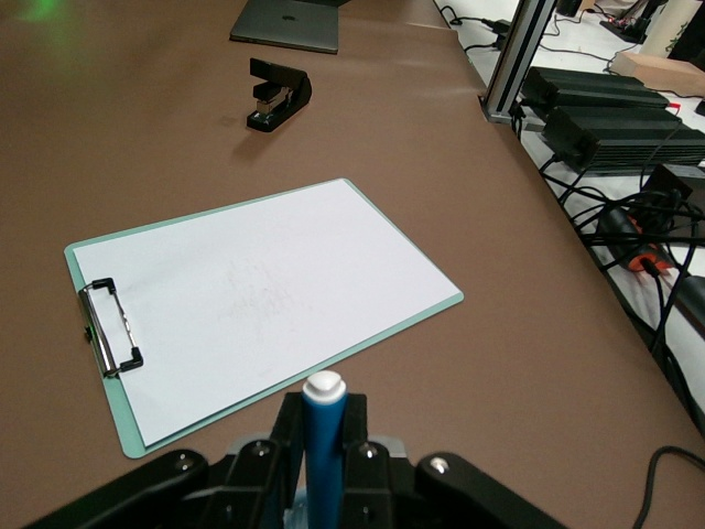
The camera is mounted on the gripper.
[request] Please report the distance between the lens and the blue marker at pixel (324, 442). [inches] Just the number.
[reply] 5.8
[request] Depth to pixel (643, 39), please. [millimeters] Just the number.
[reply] 1410
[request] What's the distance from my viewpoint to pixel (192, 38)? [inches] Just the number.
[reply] 31.6
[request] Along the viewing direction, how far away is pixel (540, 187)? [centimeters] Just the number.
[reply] 60.1
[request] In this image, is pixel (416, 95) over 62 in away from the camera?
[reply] No.
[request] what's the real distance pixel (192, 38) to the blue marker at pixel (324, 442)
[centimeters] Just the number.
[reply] 87.5
